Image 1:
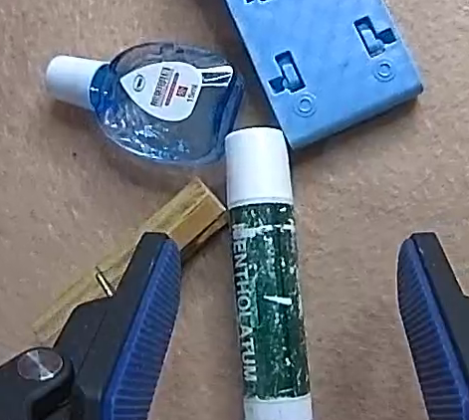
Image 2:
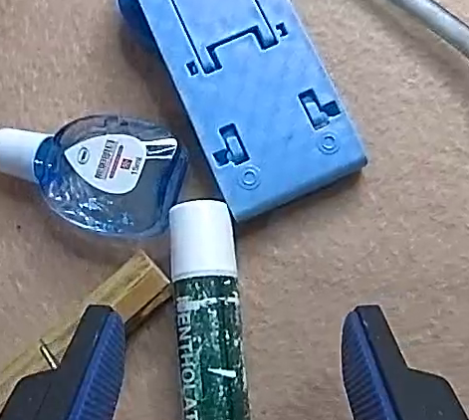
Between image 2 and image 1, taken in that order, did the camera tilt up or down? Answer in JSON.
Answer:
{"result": "down"}
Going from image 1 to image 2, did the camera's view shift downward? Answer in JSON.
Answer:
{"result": "no"}
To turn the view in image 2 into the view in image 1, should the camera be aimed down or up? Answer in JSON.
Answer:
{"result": "down"}
